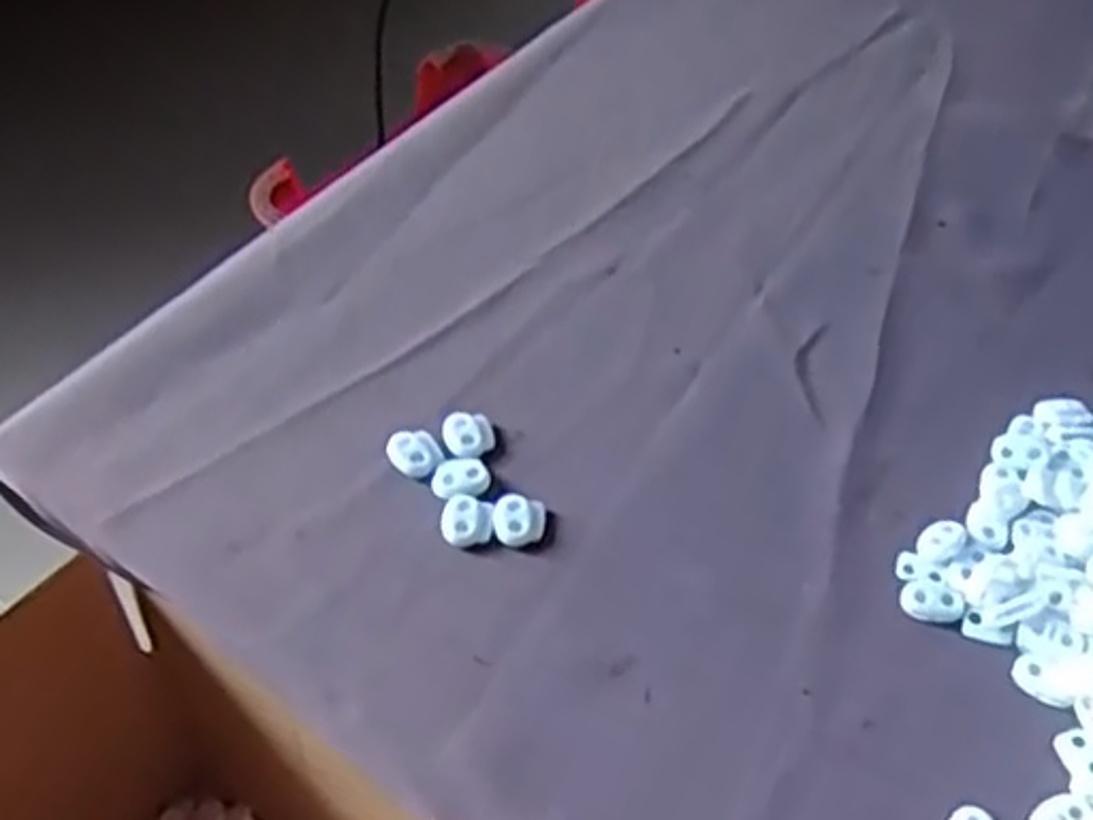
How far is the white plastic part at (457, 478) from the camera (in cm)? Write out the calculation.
Opposite edges: (430, 482), (491, 476)
Physical span ~ 2.4 cm
Span in the image = sqrt((491 - 430)**2 + (482 - 476)**2) = 61 px
Focal length ~ 1230 px
Distance = focal length * physical span / span in the image = 1230 * 2.4 / 61 = 48.4 cm
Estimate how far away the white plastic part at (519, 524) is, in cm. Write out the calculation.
Opposite edges: (491, 520), (547, 520)
Physical span ~ 2.1 cm
Span in the image = 547 - 491 = 56 px
Distance = focal length * physical span / span in the image = 1230 * 2.1 / 56 = 46.1 cm
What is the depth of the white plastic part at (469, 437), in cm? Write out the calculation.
Opposite edges: (441, 434), (496, 434)
Physical span ~ 2.2 cm
Span in the image = 496 - 441 = 55 px
Distance = focal length * physical span / span in the image = 1230 * 2.2 / 55 = 49.2 cm
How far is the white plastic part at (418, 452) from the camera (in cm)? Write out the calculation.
Opposite edges: (386, 455), (443, 455)
Physical span ~ 2.3 cm
Span in the image = 443 - 386 = 57 px
Distance = focal length * physical span / span in the image = 1230 * 2.3 / 57 = 49.6 cm
